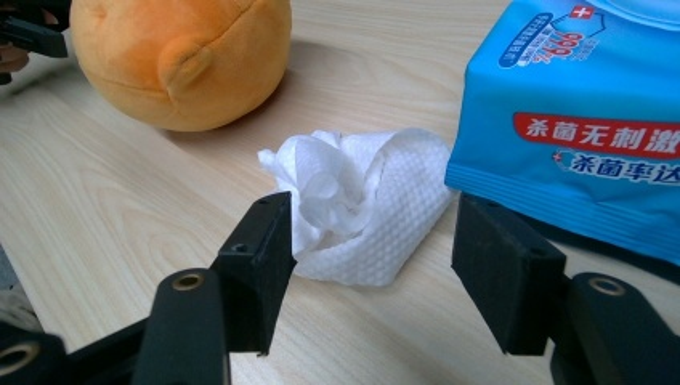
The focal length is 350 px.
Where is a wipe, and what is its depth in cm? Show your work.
Pixel: (361, 204)
Edges: (354, 134), (357, 284)
Apparent size = √((357 − 354)² + (284 − 134)²) = 150 px
Real size ≈ 7.1 cm
Depth = focal length × real size / apparent size = 350 × 7.1 / 150 = 16.6 cm
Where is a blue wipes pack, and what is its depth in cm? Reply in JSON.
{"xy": [578, 121], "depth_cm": 10.7}
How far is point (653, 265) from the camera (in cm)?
12.5
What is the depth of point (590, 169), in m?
0.11
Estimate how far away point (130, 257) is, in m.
0.20
